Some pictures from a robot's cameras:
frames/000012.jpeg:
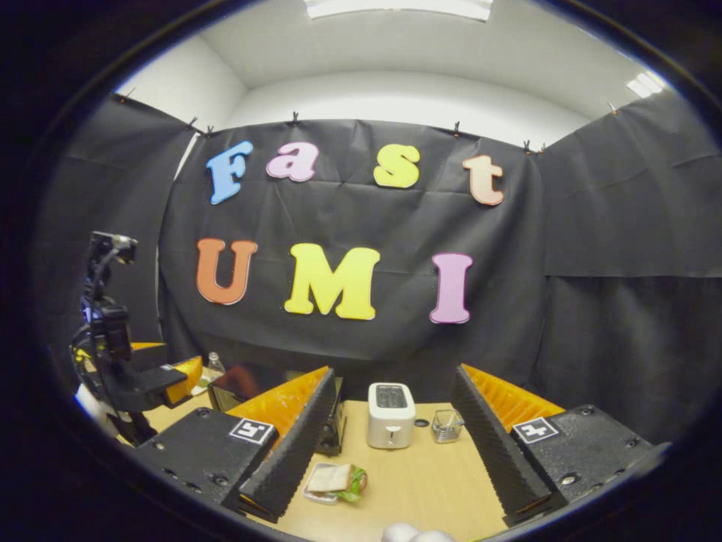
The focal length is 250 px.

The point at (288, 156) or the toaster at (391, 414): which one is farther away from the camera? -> The point at (288, 156) lies farther out.
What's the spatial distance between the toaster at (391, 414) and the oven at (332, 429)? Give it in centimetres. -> The distance is about 14.4 centimeters.
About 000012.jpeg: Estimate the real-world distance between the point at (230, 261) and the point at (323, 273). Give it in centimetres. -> Just about 42.6 centimeters.
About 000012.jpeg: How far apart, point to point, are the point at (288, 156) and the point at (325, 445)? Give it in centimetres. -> About 121.5 centimeters.
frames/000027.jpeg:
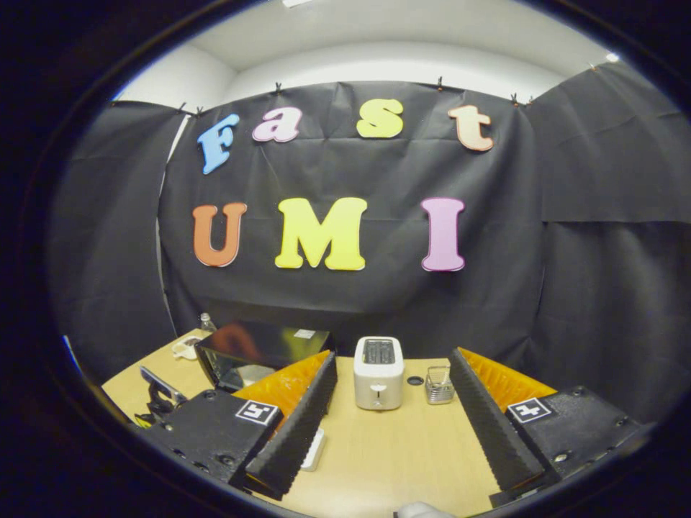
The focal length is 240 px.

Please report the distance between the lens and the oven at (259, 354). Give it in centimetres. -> Around 46.7 centimeters.
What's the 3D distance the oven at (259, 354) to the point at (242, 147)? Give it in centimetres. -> Just about 98.2 centimeters.
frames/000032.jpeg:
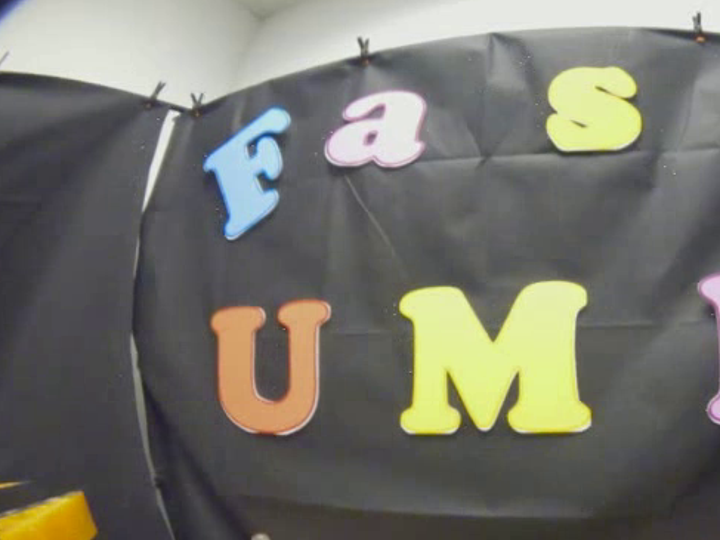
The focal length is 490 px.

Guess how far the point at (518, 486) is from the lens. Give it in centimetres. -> Maybe 68.8 centimeters.
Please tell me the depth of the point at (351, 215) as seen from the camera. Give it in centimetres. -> Close to 102.4 centimeters.
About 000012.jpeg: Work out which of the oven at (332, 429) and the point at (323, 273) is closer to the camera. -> The oven at (332, 429), by the look of it.
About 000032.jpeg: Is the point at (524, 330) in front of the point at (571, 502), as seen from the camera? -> Nope.
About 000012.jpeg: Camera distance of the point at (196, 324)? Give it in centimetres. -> 85.8 centimeters or so.
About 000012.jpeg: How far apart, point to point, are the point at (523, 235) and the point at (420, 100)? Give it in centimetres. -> Roughly 102.5 centimeters in a straight line.
